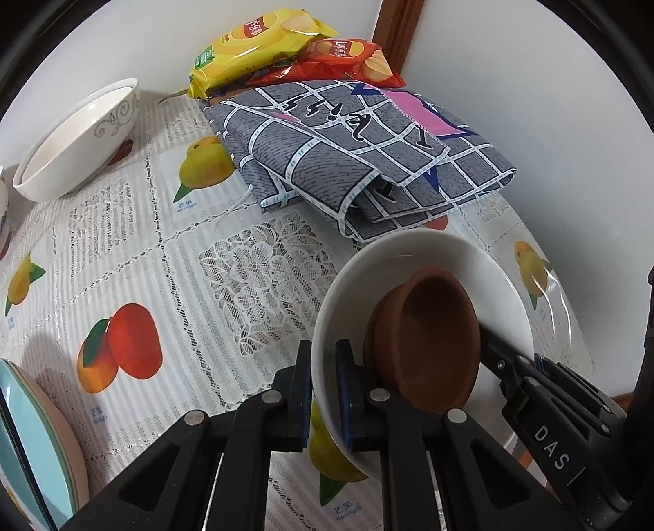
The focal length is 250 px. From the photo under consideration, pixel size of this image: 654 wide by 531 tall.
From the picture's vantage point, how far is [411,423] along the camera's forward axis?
6.2 centimetres

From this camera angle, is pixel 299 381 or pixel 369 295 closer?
pixel 299 381

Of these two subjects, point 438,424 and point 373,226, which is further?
point 373,226

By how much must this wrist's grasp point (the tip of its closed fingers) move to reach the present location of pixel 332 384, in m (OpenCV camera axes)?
(0.004, 0.006, -0.035)

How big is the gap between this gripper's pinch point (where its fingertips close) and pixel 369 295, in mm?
38

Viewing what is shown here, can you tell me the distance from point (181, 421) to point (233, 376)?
7.1 centimetres

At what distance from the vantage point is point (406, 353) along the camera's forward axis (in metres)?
0.121

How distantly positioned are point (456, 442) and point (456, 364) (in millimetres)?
69

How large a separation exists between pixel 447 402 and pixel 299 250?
0.417 ft

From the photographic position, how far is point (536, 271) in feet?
0.658

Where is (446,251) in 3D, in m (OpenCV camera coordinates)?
(0.067, -0.018, 0.123)

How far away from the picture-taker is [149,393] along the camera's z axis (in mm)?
116

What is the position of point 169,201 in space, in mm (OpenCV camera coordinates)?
(-124, -67, 168)

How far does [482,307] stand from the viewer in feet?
0.420

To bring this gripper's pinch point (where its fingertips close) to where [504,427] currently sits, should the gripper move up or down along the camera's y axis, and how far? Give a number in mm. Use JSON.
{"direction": "down", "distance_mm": 41}

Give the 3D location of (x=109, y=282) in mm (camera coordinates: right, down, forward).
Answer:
(-157, -1, 136)

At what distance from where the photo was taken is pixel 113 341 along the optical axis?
12.2 cm

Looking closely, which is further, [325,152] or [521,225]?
[521,225]

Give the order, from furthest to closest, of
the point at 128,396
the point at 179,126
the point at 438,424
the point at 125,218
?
the point at 179,126 > the point at 125,218 > the point at 128,396 > the point at 438,424

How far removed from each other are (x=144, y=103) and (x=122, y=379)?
0.381m

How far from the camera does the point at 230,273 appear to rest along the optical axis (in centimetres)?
15.4

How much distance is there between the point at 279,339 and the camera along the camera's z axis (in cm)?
14.3

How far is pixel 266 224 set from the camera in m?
0.169

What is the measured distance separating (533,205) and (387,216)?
0.347 meters

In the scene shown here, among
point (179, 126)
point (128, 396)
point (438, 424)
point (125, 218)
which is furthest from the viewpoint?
point (179, 126)

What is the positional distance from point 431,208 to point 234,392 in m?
0.191

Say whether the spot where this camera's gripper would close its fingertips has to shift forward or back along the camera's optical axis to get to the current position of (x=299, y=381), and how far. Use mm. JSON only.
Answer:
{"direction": "back", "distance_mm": 46}
